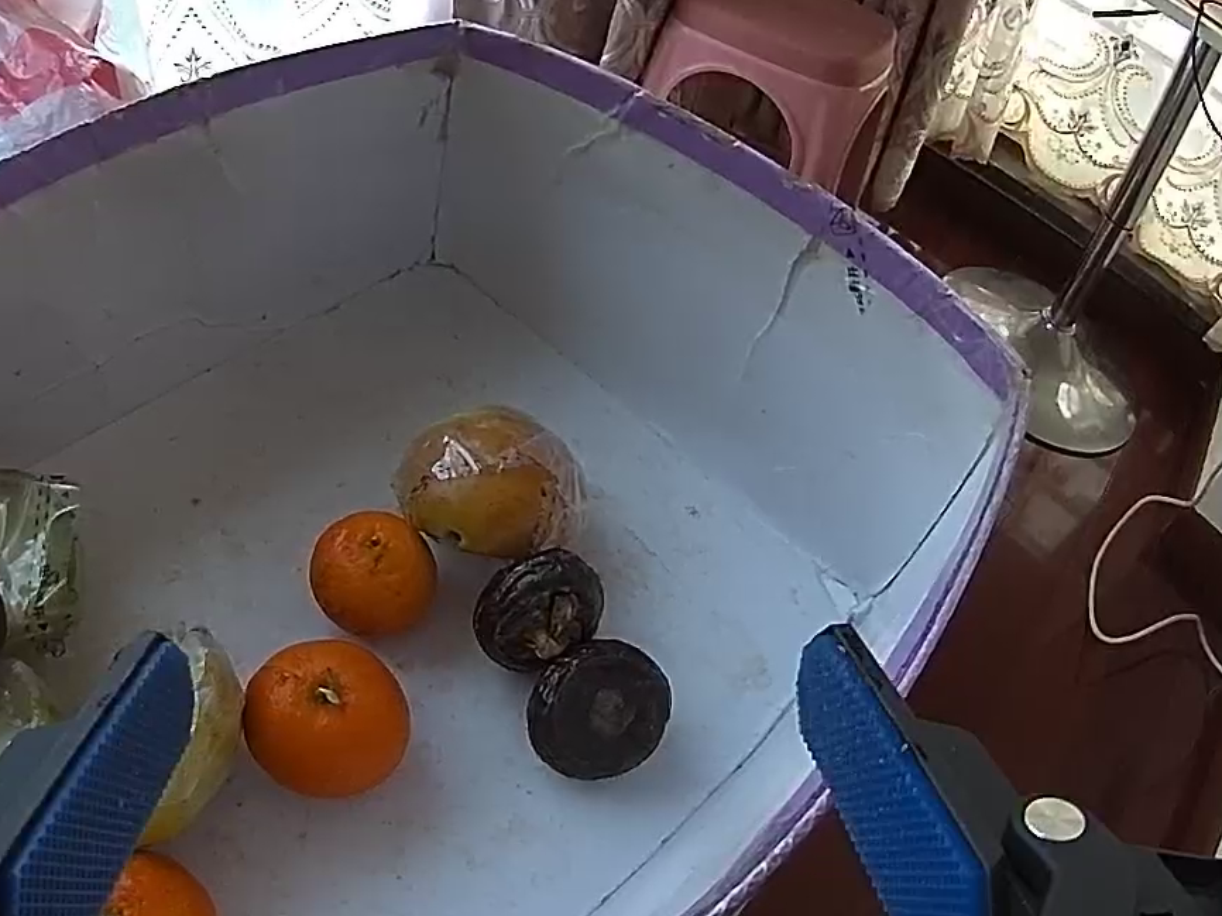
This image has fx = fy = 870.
Which vertical edge of the picture, right or left, is furthest from the orange fruit at x=326, y=710? right
If the orange fruit at x=326, y=710 gets towed away from the middle of the image, which side goes last, right or left? right
